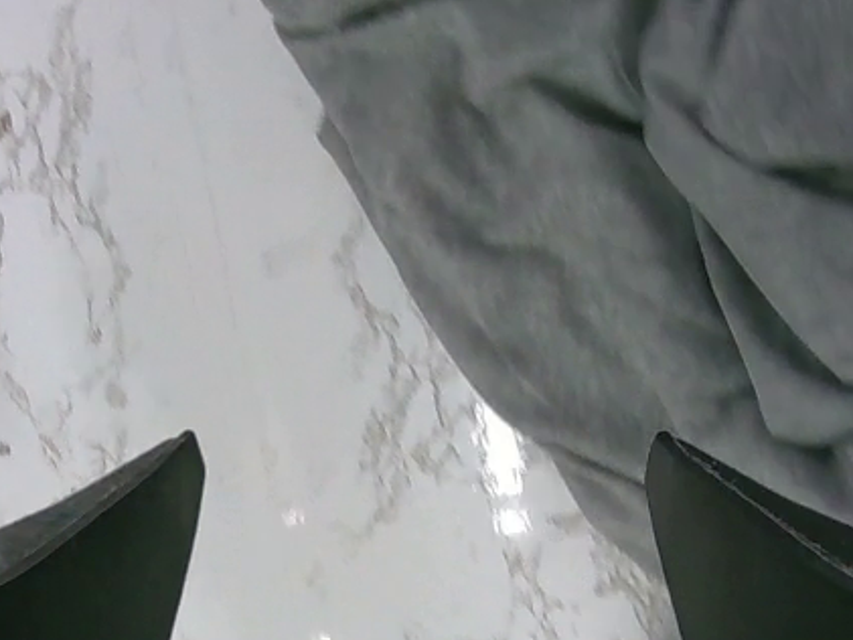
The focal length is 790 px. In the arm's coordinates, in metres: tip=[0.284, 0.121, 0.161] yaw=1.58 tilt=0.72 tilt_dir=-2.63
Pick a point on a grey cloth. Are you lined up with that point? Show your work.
Grey cloth: pixel (708, 142)
Spot straight below the gripper: (575, 323)
Gap right in the image ≈ 0.041 m
Gap up in the image ≈ 0.058 m
Image right, in the arm's axes = (cos(yaw), sin(yaw)) = (cos(1.58), sin(1.58)) = (-0.009, 1.000)
Image up, in the arm's axes = (-sin(yaw), cos(yaw)) = (-1.000, -0.009)
Move = gap right · image right + gap up · image up = 0.041 · (-0.009, 1.000) + 0.058 · (-1.000, -0.009) = (-0.058, 0.040) m
New position = tip + move = (0.284, 0.121) + (-0.058, 0.040) = (0.226, 0.161) m
Length of the move = √((-0.058)² + 0.040²) = 0.070 m
Lined up (within 0.02 m)? 0.070 ≥ 0.02, so no
